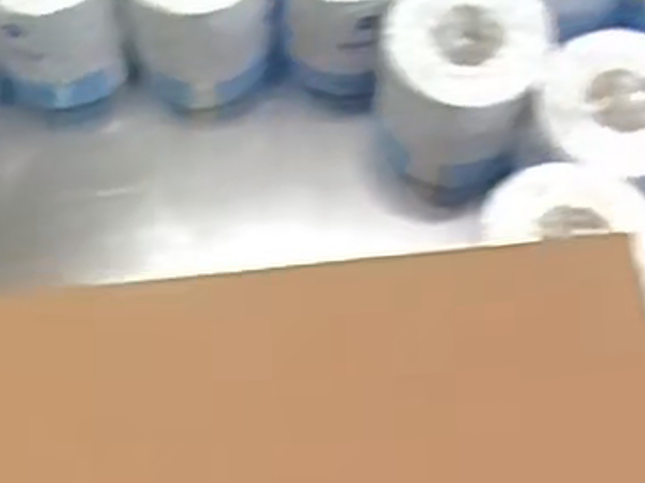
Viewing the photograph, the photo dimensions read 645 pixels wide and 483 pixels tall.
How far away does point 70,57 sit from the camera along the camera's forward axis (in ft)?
2.651

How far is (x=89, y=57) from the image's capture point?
81.9cm

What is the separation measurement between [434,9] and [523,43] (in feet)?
0.189

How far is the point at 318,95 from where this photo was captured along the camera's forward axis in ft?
2.810

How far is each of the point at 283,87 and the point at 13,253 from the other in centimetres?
25.5

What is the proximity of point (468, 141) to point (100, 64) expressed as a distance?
0.847 ft

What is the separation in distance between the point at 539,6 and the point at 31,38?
0.322 m

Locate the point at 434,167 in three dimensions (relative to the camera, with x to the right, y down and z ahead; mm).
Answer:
(74, -49, 817)

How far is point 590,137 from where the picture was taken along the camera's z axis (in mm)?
722

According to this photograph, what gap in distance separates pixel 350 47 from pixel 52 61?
0.665 ft

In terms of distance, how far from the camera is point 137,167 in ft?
2.931

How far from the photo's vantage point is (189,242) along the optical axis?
0.811 m

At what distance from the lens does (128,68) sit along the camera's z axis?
0.847m

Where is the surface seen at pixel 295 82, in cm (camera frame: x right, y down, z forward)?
(-2.0, -11.2, 85.3)

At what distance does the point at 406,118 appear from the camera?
77.8 centimetres

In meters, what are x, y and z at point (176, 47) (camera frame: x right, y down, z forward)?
(-0.100, -0.133, 0.819)

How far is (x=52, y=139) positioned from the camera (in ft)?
2.874
